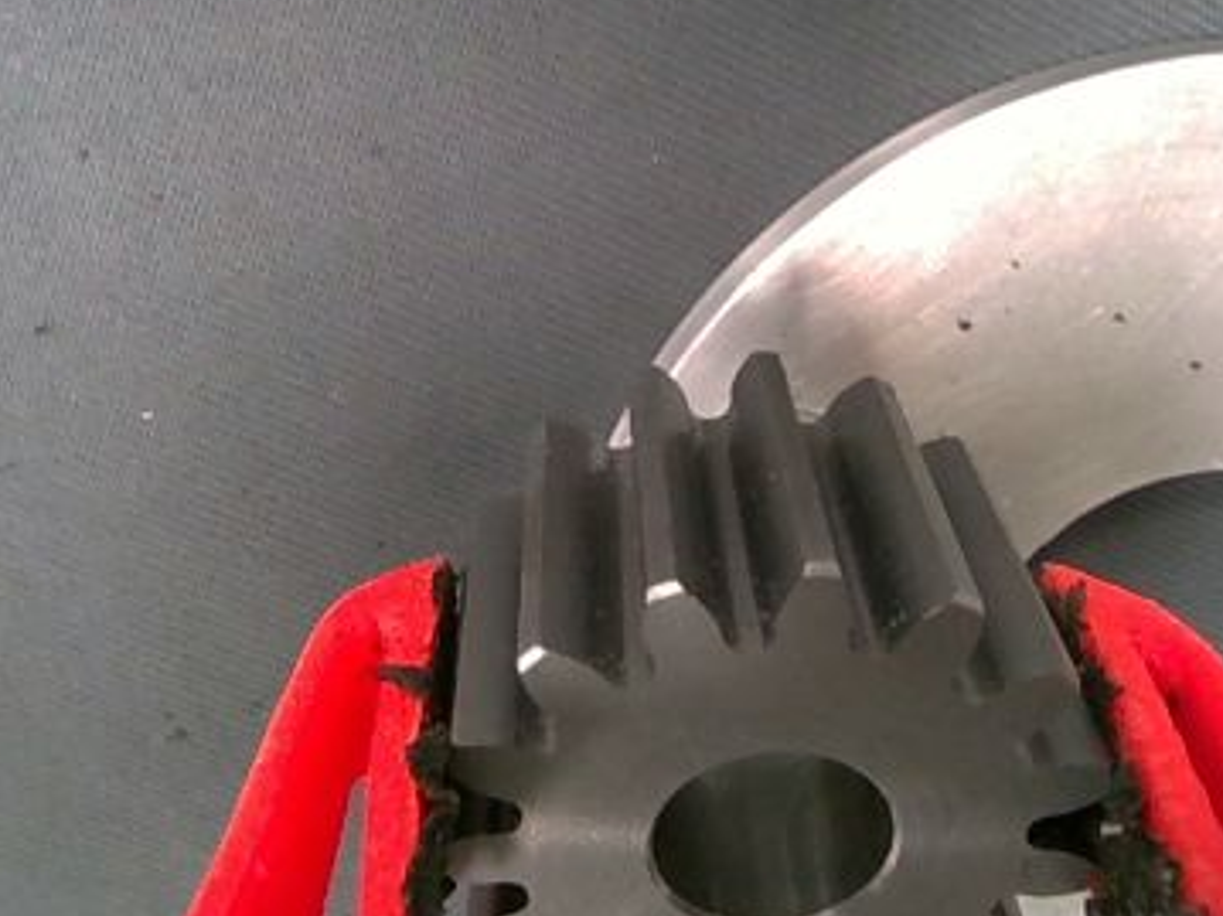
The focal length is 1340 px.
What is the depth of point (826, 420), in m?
0.095
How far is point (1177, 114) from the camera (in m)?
0.128
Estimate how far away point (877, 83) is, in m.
0.132
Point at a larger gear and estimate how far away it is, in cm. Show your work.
Location: (775, 730)
Endpoints: (458, 704), (1081, 704)
Apparent size = 1081 - 458 = 623 px
True size ≈ 3.7 cm
Depth = focal length · true size / apparent size = 1340 · 3.7 / 623 = 8.0 cm
